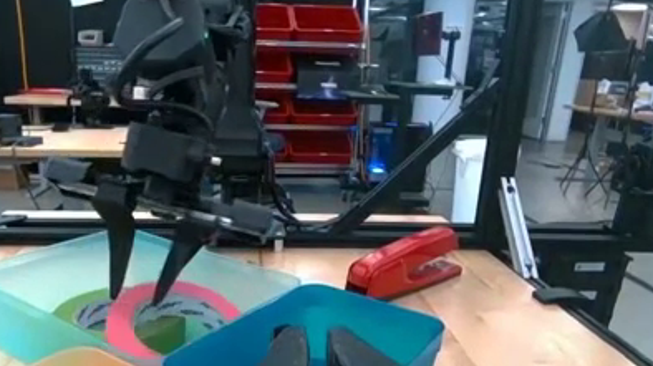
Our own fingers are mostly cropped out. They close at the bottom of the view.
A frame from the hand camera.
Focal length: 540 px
gap between jaw tips and the green tape roll at [80, 305]? Roughly is fine. Spell it out.
Forty-five centimetres.
